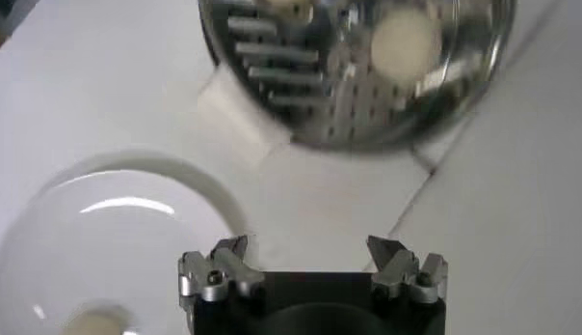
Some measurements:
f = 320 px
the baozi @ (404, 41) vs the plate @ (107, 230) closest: baozi
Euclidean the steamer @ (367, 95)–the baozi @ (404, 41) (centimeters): 6.5
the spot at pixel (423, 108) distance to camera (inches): 14.0
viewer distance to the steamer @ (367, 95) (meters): 0.352
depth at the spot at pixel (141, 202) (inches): 17.3
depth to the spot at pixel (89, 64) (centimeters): 41.6
